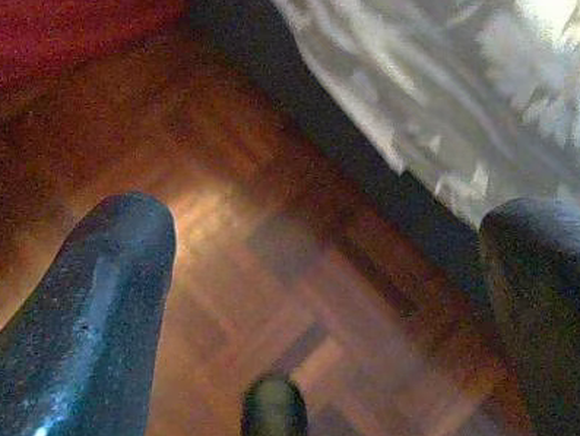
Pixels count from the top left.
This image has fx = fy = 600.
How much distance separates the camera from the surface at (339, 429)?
Roughly 644 mm.
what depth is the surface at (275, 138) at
Roughly 704 mm.
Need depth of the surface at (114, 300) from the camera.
Roughly 69 mm.
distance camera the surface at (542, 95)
Roughly 347 mm.
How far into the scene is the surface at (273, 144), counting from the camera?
Roughly 702 mm.
